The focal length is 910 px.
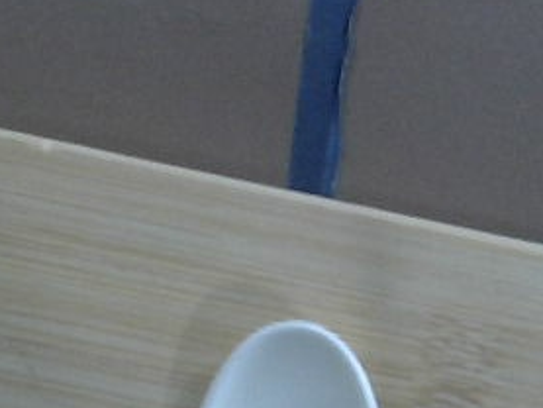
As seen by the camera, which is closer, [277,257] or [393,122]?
[277,257]

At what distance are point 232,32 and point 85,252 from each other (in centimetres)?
5.4

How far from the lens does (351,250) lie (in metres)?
0.159

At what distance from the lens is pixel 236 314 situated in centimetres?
15.6

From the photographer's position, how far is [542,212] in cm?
17.7

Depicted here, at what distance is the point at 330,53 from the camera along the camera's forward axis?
0.593 ft

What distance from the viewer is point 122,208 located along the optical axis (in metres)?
0.158

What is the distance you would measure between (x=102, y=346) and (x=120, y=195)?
26 millimetres

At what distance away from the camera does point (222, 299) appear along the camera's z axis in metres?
0.157

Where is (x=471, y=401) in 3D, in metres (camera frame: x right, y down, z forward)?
(0.034, 0.034, 0.155)

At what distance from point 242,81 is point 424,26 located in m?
0.038

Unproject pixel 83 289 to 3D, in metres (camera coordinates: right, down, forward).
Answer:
(-0.032, 0.015, 0.156)

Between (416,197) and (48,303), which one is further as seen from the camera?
(416,197)

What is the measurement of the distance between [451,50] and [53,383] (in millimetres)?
99

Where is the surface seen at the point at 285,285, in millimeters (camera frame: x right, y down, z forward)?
(2, 14, 157)

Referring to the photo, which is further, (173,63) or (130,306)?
(173,63)

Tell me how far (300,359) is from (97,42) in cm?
7.6

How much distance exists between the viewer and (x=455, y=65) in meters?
0.181

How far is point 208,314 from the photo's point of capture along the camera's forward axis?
0.512 feet

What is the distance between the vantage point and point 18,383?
0.501 ft

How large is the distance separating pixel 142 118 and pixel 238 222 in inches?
1.29
